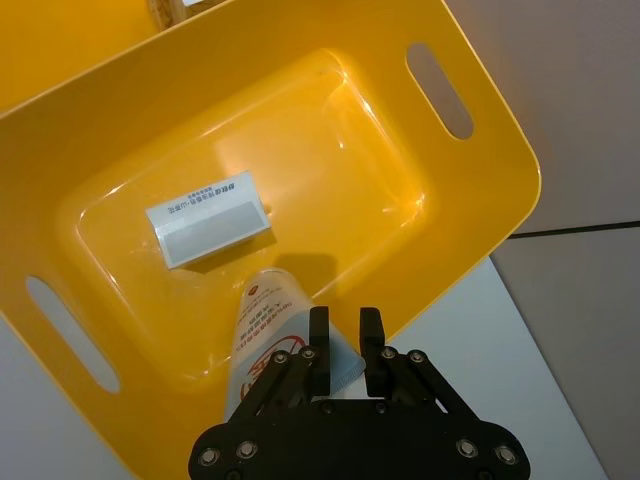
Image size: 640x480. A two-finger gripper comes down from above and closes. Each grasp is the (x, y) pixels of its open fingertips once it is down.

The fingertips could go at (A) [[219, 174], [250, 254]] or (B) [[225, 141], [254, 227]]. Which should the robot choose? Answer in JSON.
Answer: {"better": "A", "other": "finger_hits_object"}

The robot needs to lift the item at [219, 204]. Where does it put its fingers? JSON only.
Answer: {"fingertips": [[192, 180], [229, 266]]}

